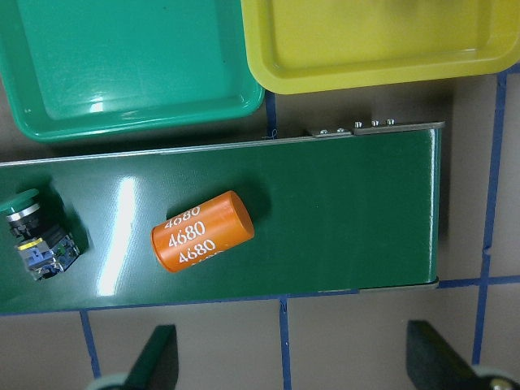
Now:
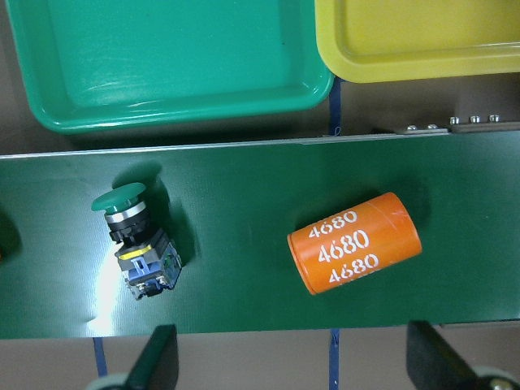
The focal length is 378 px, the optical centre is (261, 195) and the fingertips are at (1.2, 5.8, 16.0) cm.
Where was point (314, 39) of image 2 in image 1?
[246, 58]
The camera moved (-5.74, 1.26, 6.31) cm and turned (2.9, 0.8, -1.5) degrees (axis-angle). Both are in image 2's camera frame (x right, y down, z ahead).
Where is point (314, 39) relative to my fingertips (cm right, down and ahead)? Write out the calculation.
In image 1: (246, 58)
Lens distortion: small
Without the rotation = (246, 58) rotated by (-2.9, -0.8, 1.5) degrees = (244, 79)
Shift in x = 244 - 314 = -70 px
Pixels from centre = 244 - 261 = -17 px
Depth = (focal length * move right - pixels from centre * move ahead) / shift = (378 * (-5.74) - (-17) * 6.31) / (-70) = (-2169.72 - (-107.27)) / (-70) = -2062.45 / (-70) = 29.5 cm
Right of the camera = (x - centre x) * depth / focal length = (314 - 261) * 29.5 / 378 = 4.1 cm
Down from the camera = (y - centre y) * depth / focal length = (39 - 195) * 29.5 / 378 = -12.2 cm
From the fingertips = (right, down, depth) - fingertips = (4.1, -12.2, 29.5) - (1.2, 5.8, 16.0) = (2.9, -18.0, 13.5) cm
Between the fingers? no
